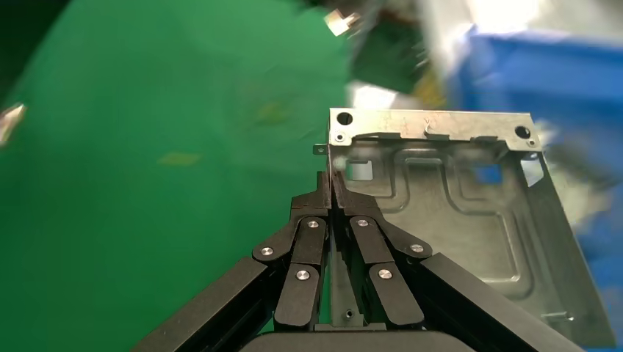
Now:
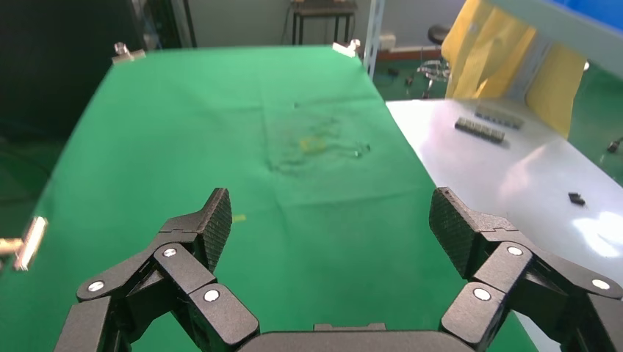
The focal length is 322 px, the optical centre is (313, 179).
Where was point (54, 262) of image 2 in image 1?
out of view
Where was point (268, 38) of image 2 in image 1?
out of view
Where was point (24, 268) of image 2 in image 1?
out of view
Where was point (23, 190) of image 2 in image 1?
out of view
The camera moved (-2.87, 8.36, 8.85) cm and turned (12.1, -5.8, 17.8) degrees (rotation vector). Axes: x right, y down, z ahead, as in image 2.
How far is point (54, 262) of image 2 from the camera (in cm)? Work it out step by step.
Same point in image 1: out of view, so can't triangulate
Depth ≈ 38.9 cm
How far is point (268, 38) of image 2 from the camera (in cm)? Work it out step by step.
Same point in image 1: out of view, so can't triangulate
Depth ≈ 233.8 cm
